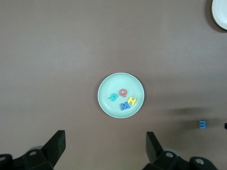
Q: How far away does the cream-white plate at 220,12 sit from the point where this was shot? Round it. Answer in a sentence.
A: The scene depth at the cream-white plate at 220,12 is 55 cm.
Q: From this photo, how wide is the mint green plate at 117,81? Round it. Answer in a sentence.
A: For the mint green plate at 117,81, the width is 20 cm.
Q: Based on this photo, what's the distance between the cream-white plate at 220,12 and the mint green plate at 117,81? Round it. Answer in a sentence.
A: From the cream-white plate at 220,12 to the mint green plate at 117,81 it is 50 cm.
